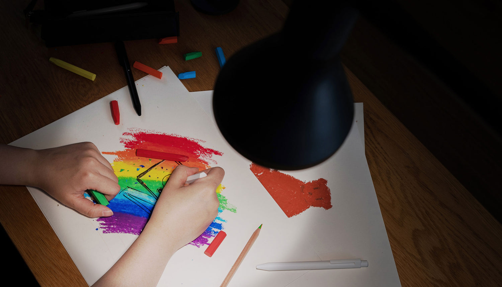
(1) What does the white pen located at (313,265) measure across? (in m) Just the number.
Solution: 0.010
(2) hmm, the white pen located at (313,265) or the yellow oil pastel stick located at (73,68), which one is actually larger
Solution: white pen
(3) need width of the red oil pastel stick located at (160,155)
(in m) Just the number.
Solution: 0.010
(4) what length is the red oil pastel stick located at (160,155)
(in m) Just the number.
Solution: 0.068
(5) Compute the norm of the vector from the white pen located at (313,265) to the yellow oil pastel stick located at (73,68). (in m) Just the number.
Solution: 0.409
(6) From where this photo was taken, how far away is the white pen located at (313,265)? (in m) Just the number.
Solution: 0.430
